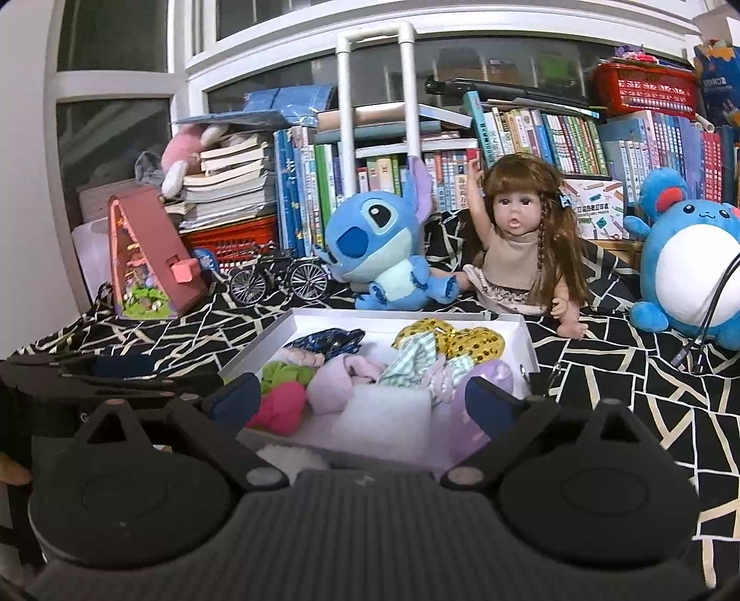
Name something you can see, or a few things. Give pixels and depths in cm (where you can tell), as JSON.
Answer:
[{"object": "doll", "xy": [518, 245], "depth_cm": 41.3}, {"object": "blue Stitch plush", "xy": [379, 245], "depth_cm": 44.6}, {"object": "green scrunchie", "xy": [280, 372], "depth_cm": 29.4}, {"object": "white box", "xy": [521, 338], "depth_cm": 34.7}, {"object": "round blue plush", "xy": [689, 278]}]

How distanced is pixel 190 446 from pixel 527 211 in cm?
41.9

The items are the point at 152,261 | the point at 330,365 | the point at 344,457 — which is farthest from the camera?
the point at 152,261

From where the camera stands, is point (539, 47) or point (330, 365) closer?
point (330, 365)

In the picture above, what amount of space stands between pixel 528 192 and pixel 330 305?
333 millimetres

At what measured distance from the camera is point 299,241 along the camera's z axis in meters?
0.59

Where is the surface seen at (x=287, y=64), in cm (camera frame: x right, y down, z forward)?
(-18.7, -55.4, 67.6)

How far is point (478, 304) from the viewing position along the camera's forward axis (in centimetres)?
47.5

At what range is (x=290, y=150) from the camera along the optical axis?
531 mm

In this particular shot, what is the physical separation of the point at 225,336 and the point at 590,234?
0.57 metres

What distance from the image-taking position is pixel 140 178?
0.66 meters

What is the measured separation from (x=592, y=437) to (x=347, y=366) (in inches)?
9.57

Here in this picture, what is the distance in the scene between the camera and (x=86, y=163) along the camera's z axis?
52.9 centimetres

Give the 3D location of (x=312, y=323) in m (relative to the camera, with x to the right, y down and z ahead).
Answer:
(-0.069, 0.037, 0.447)

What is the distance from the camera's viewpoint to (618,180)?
43.1cm

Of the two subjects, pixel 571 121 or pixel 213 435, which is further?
pixel 571 121

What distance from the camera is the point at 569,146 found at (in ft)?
1.54

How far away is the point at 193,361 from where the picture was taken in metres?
0.40
